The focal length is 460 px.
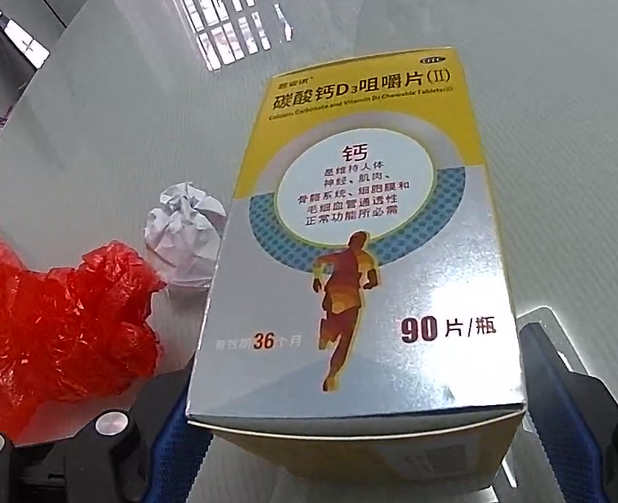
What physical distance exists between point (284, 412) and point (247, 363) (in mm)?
13

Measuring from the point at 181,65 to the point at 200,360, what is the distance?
309mm

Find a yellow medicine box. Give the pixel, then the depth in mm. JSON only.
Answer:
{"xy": [359, 267], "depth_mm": 90}

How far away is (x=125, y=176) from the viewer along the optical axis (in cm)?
25.7

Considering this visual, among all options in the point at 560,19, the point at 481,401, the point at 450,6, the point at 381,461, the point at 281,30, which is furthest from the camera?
the point at 281,30

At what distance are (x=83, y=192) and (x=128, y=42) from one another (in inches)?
9.86

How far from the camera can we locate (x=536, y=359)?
3.60 inches

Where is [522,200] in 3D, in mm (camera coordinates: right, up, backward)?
(83, 19, -163)

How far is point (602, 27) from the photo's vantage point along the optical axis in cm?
21.8

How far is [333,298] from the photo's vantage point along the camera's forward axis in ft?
0.287

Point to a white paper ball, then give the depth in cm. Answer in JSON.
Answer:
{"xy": [184, 230], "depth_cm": 17.5}

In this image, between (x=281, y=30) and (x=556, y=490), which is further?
(x=281, y=30)

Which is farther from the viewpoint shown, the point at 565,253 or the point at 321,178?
the point at 565,253

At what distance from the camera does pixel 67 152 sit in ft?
1.010

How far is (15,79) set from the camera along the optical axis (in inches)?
64.12

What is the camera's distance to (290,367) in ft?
0.269

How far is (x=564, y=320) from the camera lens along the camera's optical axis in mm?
130

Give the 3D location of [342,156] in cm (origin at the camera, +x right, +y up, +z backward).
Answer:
(0.8, 2.3, -10.9)

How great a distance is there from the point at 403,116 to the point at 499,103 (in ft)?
0.391
